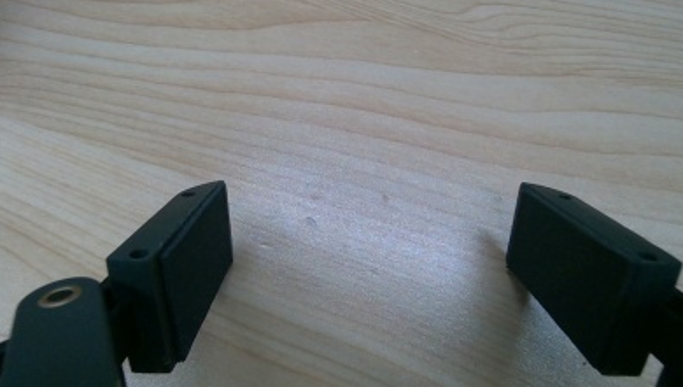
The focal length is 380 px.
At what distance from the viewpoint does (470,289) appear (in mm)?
98

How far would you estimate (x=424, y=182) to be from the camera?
11.3 centimetres

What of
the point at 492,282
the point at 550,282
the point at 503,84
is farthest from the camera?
the point at 503,84

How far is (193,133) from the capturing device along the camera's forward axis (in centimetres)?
12.0

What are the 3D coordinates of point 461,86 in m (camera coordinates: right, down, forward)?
(0.041, -0.037, 0.130)

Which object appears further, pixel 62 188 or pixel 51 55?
pixel 51 55

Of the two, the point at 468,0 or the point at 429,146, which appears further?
the point at 468,0

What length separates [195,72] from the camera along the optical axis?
13.3 cm

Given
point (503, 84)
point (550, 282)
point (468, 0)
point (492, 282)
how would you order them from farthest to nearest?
point (468, 0) → point (503, 84) → point (492, 282) → point (550, 282)

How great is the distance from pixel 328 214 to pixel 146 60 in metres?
0.090

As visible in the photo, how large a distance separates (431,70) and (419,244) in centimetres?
6.5

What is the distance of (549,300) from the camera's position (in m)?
0.078

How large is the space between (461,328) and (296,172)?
6.2 cm

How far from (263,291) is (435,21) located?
0.117m

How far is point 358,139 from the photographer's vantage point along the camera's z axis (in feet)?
0.393

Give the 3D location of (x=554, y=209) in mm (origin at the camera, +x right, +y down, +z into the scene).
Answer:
(43, 3, 76)

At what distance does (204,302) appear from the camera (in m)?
0.074

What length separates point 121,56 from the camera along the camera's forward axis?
0.446ft

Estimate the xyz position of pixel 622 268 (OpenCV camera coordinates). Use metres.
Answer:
(0.046, 0.012, 0.062)

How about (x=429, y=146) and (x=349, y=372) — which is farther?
(x=429, y=146)

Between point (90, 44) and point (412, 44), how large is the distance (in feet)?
0.390

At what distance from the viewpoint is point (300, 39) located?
0.140 metres
